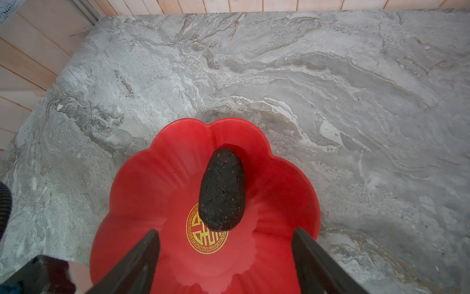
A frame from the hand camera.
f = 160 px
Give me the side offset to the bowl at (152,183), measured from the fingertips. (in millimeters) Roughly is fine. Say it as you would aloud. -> left one hundred one millimetres
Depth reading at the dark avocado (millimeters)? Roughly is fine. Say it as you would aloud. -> one hundred seventy-three millimetres
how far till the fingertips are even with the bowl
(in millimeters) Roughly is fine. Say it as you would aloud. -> one hundred twenty-eight millimetres
